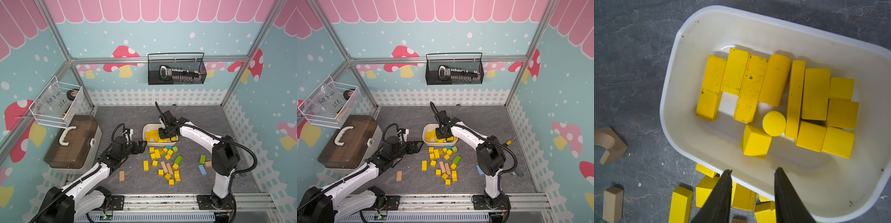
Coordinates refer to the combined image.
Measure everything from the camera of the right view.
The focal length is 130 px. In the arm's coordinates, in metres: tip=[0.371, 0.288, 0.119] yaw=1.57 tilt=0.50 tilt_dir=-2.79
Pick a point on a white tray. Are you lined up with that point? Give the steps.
White tray: pixel (769, 31)
Where the gripper would land: (762, 149)
Gap right in the picture ≈ 0.010 m
Gap up in the picture ≈ 0.129 m
Picture right, in the arm's axes = (cos(yaw), sin(yaw)) = (cos(1.57), sin(1.57)) = (0.001, 1.000)
Picture up, in the arm's axes = (-sin(yaw), cos(yaw)) = (-1.000, 0.001)
Move = gap right × picture right + gap up × picture up = 0.010 × (0.001, 1.000) + 0.129 × (-1.000, 0.001) = (-0.129, 0.010) m
Goal = tip + move = (0.371, 0.288) + (-0.129, 0.010) = (0.242, 0.298) m
Length of the move = √((-0.129)² + 0.010²) = 0.129 m
Lined up (within 0.02 m)? 0.129 ≥ 0.02, so no
